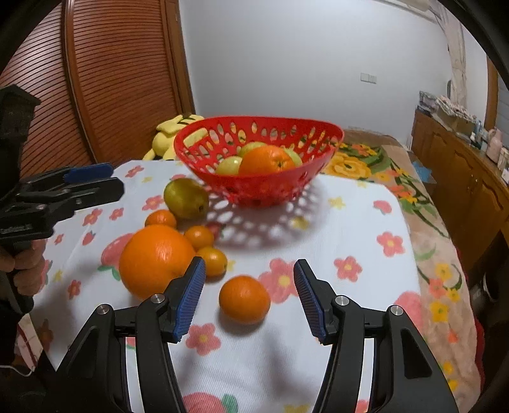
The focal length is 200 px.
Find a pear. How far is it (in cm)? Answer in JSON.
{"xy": [186, 199], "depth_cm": 24.3}
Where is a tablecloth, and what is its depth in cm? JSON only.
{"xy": [334, 241], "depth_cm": 23.0}
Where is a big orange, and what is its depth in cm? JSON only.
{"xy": [156, 260], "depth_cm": 13.9}
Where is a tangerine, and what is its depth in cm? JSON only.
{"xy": [244, 299], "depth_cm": 14.6}
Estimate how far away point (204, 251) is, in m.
0.202
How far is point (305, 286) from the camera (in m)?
0.096
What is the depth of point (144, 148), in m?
0.982
